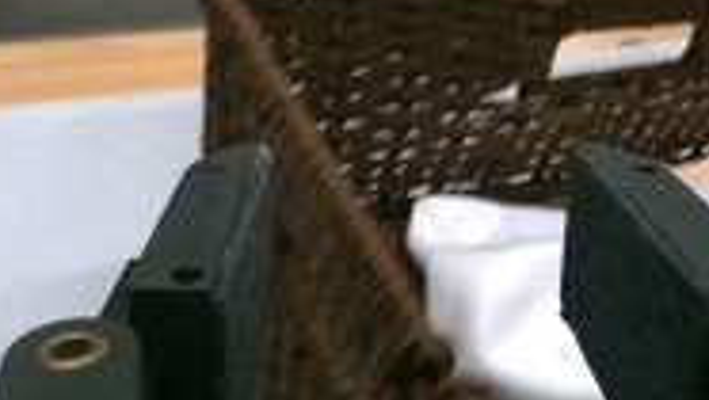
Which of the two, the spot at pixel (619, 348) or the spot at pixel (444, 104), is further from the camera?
spot at pixel (444, 104)

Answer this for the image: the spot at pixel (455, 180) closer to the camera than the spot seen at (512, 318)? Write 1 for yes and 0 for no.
0

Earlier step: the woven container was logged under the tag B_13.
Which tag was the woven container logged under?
The woven container was logged under the tag B_13.

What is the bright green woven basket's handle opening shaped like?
The woven basket is dark brown, not bright green, and its handle opening is a roughly rectangular slot.

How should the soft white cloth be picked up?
Gently pinch a raised fold

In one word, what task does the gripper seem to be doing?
Grasping

